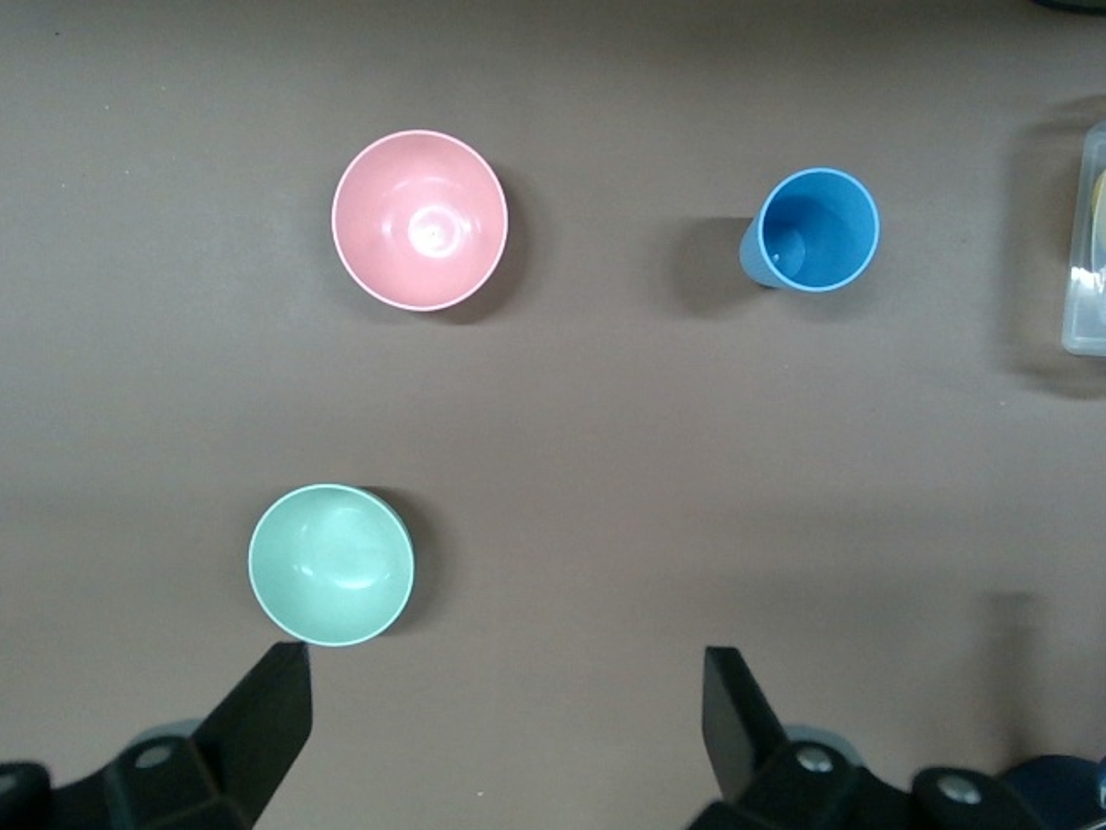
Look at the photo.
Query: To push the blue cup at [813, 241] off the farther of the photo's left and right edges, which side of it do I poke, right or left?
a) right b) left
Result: a) right
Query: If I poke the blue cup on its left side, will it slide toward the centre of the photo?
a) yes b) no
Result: b) no
